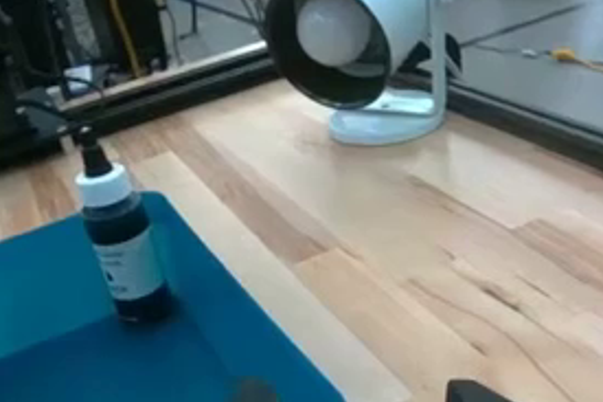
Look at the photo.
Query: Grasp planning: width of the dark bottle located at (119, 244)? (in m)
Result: 0.032m.
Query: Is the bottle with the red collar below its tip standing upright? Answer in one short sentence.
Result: The bottle is upright, but its collar is white, not red.
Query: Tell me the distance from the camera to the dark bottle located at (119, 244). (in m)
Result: 0.397m.
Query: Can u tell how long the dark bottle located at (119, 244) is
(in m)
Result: 0.117m.
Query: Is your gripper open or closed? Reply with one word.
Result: Open
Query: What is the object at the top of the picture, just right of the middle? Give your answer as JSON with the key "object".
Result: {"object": "lamp"}
